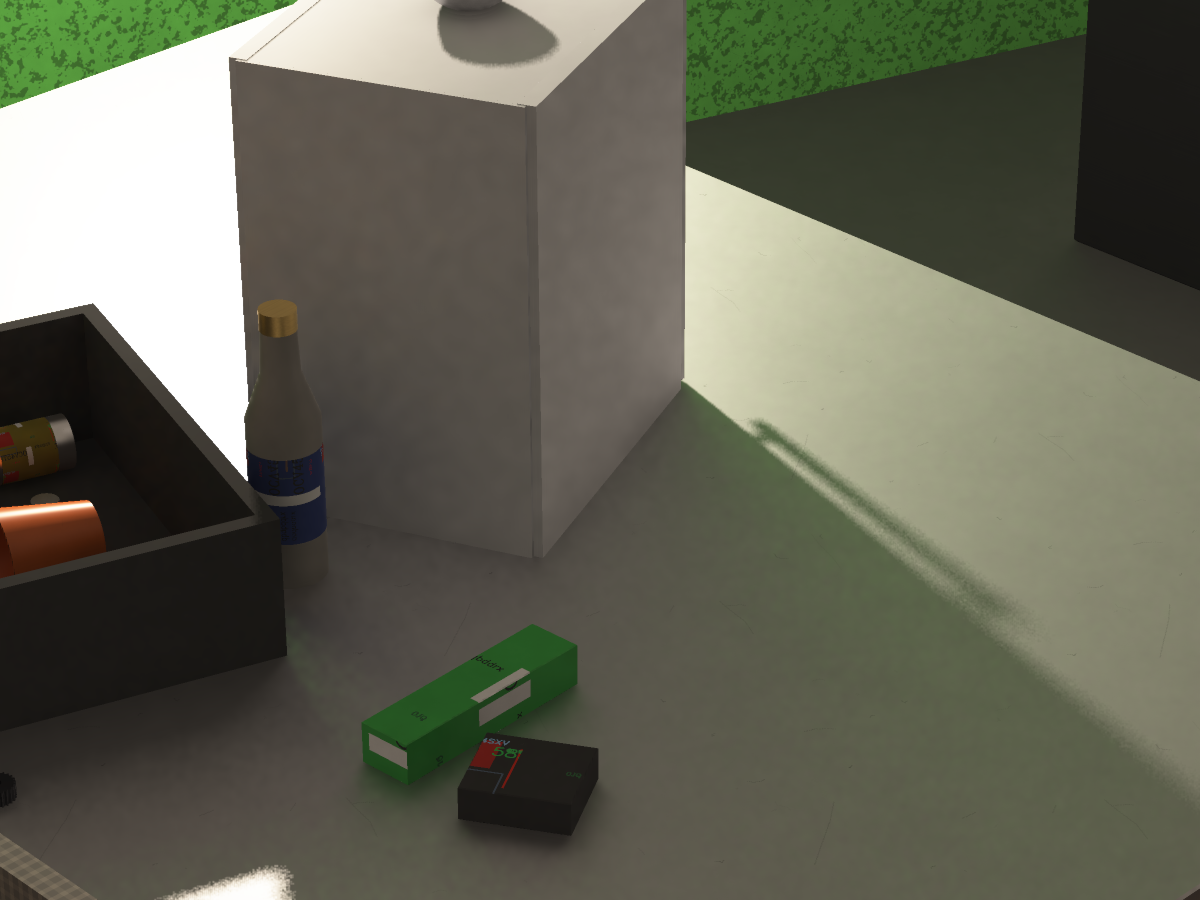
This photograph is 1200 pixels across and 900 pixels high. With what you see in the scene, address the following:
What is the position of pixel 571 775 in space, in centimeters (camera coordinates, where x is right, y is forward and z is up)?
(-2.0, 270.4, -23.1)

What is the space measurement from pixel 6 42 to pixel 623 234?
2308 millimetres

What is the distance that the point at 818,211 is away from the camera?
549.3cm

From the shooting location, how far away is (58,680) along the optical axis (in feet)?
9.22

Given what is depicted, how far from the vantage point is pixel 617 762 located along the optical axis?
2.77m

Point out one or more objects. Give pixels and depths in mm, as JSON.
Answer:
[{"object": "box", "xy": [528, 784], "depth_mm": 2695}, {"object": "bottle", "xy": [288, 447], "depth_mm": 2921}]

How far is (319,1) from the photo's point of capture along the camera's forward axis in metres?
3.01

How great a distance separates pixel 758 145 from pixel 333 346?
2.76 m

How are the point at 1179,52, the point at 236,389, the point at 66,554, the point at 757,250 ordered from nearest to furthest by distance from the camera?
the point at 66,554 → the point at 236,389 → the point at 757,250 → the point at 1179,52

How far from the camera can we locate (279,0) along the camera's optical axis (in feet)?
17.55

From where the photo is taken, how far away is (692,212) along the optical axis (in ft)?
11.72

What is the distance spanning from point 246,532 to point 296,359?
0.509 ft

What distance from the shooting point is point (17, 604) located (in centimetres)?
276.6

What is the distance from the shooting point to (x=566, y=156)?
114.53 inches

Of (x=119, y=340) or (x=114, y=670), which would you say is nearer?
(x=114, y=670)

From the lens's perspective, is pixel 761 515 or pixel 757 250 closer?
pixel 761 515

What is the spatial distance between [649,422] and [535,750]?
0.54 meters

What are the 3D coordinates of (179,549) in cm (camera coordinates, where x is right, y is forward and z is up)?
(-31.0, 280.9, -7.3)
